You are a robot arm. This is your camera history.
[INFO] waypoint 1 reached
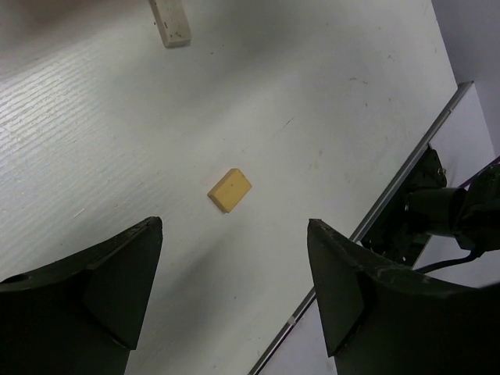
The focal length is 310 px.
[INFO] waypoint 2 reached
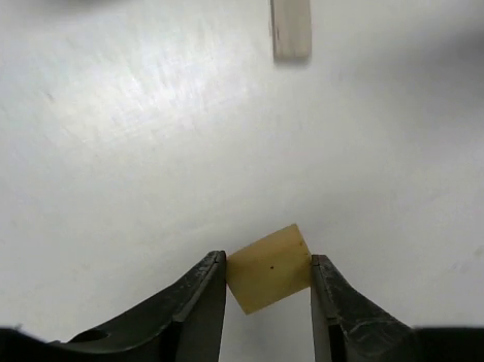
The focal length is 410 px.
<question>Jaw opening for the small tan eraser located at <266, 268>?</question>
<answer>About 3.0 cm.</answer>
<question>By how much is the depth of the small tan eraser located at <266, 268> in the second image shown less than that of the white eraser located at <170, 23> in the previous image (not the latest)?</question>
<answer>8.4 cm.</answer>
